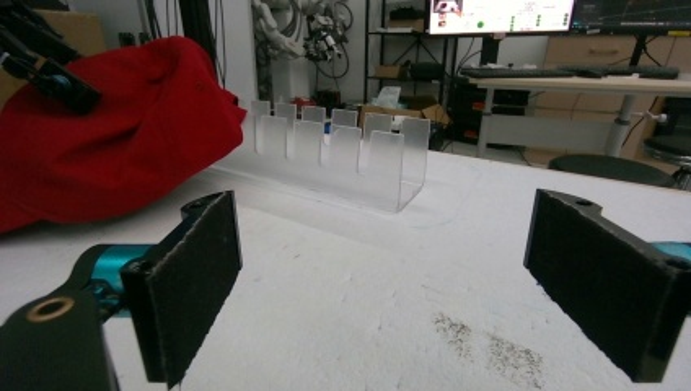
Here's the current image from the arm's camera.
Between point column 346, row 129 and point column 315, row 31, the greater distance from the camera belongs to point column 315, row 31.
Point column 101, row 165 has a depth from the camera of 25.9 cm.
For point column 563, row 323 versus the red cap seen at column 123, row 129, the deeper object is the red cap seen at column 123, row 129.
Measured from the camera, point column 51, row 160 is 24.3 cm away.
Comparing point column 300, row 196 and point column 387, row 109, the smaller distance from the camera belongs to point column 300, row 196.
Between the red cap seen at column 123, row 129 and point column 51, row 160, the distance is 5.0 cm.
